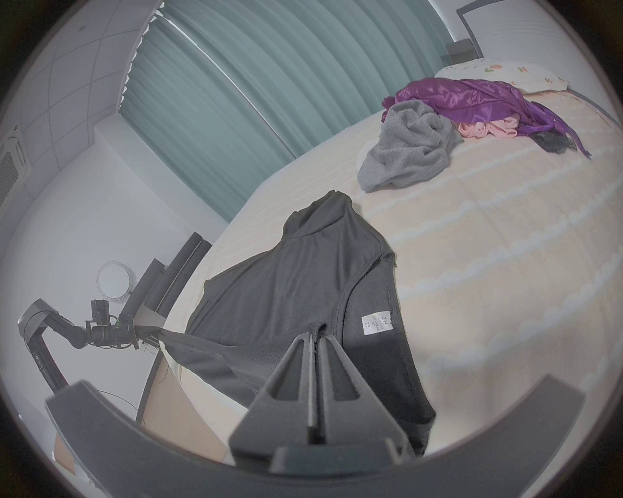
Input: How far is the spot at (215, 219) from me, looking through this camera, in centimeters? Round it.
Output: Estimated at 239 cm.
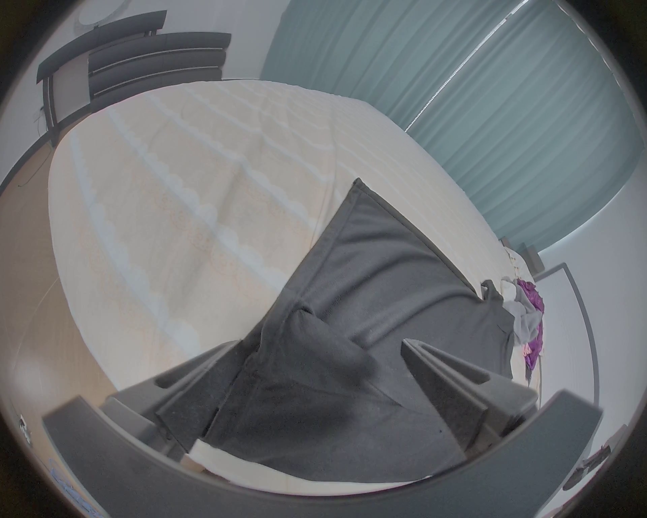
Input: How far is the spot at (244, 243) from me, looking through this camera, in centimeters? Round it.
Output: Estimated at 14 cm.
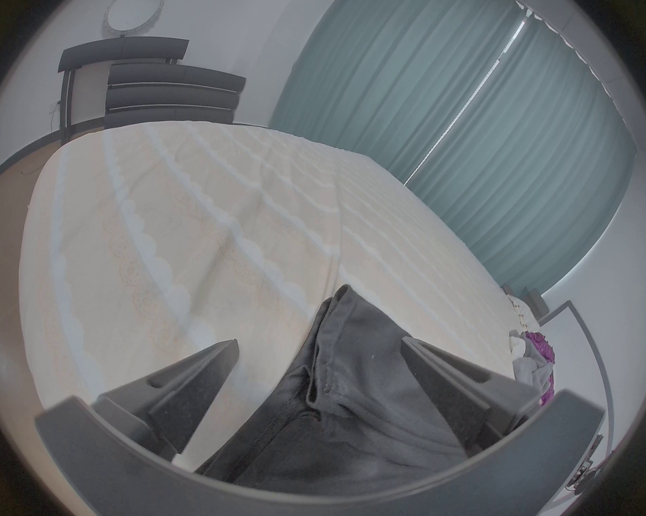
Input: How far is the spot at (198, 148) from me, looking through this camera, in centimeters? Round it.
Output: Estimated at 22 cm.
